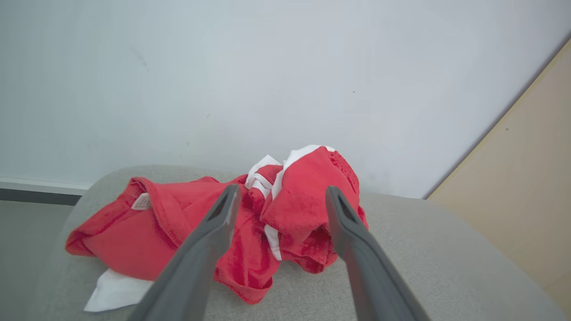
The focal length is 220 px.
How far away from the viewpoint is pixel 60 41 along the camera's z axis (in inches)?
14.52

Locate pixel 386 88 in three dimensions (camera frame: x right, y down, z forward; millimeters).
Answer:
(308, -269, 648)

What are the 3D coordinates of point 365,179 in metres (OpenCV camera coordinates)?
(0.322, 0.009, 0.865)

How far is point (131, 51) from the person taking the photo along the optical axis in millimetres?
416

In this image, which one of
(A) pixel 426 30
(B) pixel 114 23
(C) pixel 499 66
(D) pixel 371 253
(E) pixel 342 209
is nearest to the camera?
(D) pixel 371 253

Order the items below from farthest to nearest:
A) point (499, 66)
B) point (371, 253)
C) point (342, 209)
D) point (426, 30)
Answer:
point (499, 66) > point (426, 30) > point (342, 209) > point (371, 253)

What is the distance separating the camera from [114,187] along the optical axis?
11.88 inches

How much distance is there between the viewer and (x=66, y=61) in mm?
390

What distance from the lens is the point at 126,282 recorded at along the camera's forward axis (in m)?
0.186

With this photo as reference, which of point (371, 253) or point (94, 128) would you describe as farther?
point (94, 128)

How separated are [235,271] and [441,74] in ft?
2.731

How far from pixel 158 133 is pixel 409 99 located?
75.0 centimetres

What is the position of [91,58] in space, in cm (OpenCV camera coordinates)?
(-37.5, -23.2, 40.0)

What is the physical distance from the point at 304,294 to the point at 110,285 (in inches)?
7.41

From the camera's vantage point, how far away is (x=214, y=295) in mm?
210

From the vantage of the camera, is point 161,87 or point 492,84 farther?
point 492,84

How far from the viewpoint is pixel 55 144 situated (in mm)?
464

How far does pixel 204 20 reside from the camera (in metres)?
0.424

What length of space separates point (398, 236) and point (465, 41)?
0.656 m

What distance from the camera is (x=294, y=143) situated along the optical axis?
666mm

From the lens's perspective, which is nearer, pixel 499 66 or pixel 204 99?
pixel 204 99

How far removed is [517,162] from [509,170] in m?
0.034

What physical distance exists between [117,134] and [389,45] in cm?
72.2
